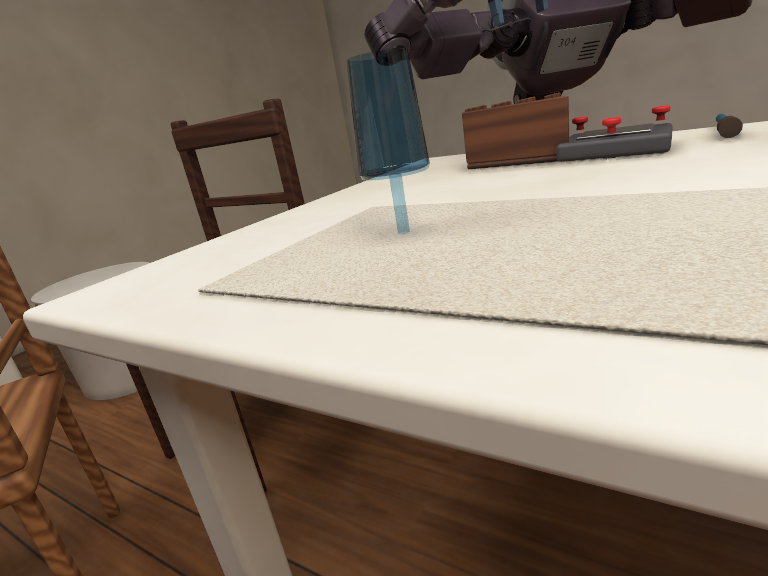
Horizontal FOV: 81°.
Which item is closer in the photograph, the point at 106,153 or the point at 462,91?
the point at 106,153

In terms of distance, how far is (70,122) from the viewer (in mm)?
2639

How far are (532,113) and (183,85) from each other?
3.144 meters

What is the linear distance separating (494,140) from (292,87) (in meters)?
3.750

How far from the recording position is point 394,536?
3.372 ft

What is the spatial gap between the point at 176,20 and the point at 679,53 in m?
3.586

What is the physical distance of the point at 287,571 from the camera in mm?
697

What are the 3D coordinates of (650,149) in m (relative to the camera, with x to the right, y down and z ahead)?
(0.446, -0.232, 0.757)

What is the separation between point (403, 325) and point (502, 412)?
0.111 m

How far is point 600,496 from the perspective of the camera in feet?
3.401

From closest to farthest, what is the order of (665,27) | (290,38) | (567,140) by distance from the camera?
1. (567,140)
2. (665,27)
3. (290,38)

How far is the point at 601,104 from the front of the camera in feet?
11.901

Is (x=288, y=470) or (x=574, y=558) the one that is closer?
(x=574, y=558)

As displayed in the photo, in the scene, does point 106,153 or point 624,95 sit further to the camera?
point 624,95

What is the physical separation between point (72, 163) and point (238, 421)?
2.783 m

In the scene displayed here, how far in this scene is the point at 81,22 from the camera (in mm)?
2659

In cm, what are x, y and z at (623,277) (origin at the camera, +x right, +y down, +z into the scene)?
(16.9, -0.7, 31.9)

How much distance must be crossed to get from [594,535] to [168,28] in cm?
370.0

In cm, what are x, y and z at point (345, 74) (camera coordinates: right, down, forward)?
(-39.7, -220.1, 466.3)

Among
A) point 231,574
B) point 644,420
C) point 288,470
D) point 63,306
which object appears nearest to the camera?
point 644,420

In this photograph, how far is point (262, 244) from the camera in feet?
2.042

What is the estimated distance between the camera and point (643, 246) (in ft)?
1.206

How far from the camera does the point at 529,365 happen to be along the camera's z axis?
0.806 ft
